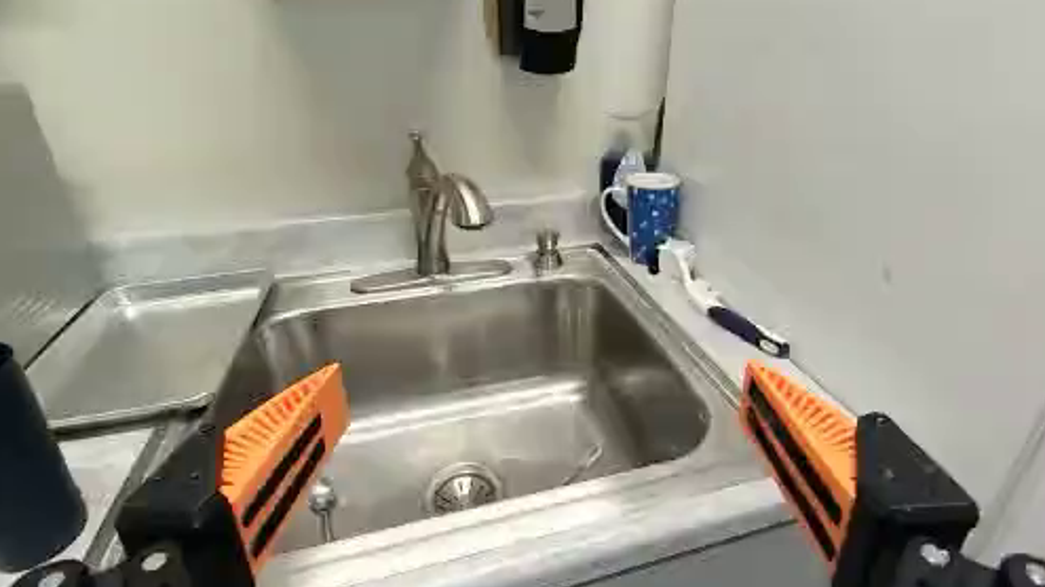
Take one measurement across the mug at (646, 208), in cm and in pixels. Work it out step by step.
True size ≈ 11.5 cm
Edges: (625, 180), (668, 235)
Size in the image = √((668 - 625)² + (235 - 180)²) = 70 px
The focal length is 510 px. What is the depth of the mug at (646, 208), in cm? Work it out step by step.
Depth = focal length × true size / size in the image = 510 × 11.5 / 70 = 83.8 cm
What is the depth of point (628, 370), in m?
0.745
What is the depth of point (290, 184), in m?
0.815
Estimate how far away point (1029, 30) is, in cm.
34.9
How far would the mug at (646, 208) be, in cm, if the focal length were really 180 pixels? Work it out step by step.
Depth = focal length × true size / size in the image = 180 × 11.5 / 70 = 29.6 cm
